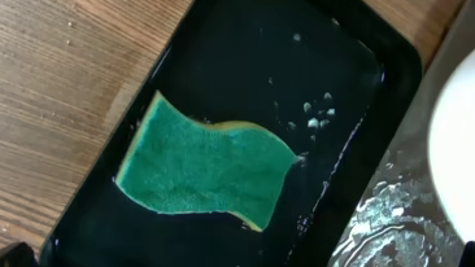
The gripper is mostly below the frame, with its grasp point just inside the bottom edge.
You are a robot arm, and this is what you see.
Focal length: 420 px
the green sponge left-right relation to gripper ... Left
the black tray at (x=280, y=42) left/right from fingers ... 2.4 centimeters to the right
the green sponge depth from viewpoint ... 31.3 centimeters
